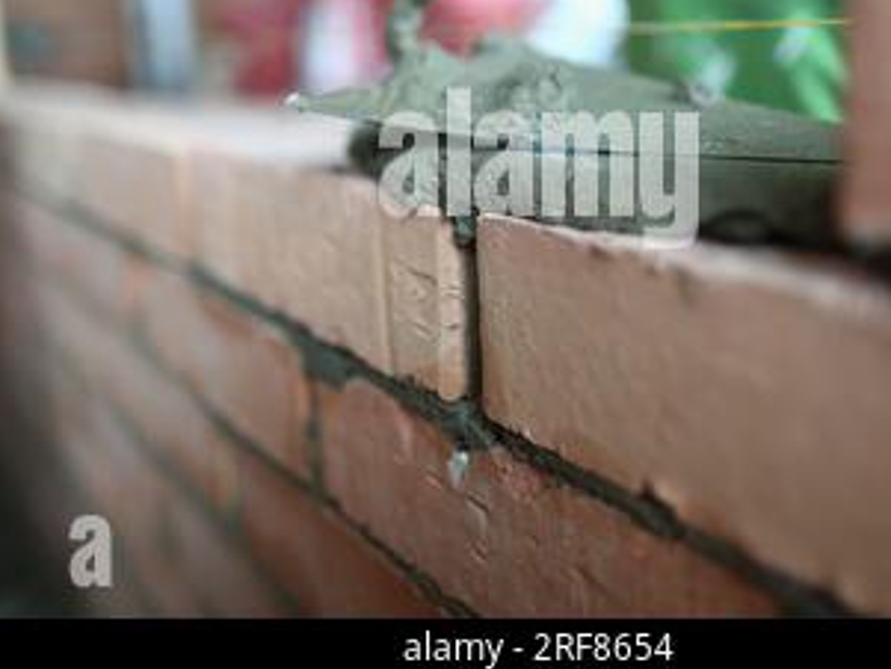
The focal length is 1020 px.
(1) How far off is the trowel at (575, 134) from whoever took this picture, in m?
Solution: 0.348 m
